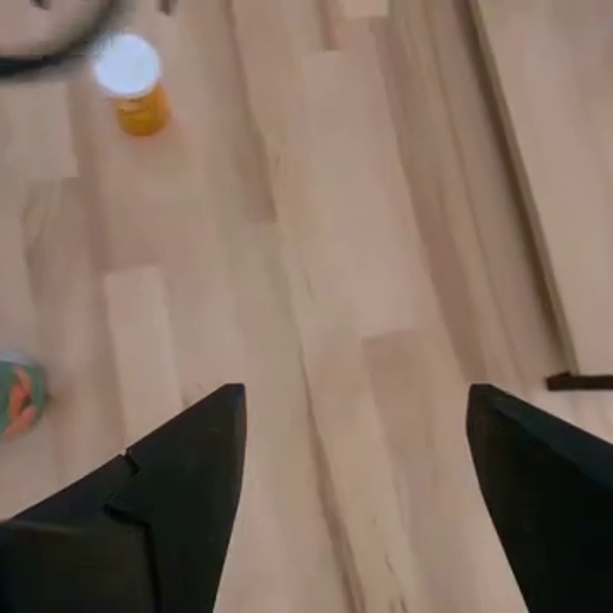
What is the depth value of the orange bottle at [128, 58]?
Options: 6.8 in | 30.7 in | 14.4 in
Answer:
14.4 in
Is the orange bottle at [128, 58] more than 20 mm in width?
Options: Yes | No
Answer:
Yes
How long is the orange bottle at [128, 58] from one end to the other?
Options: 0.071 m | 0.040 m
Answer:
0.071 m
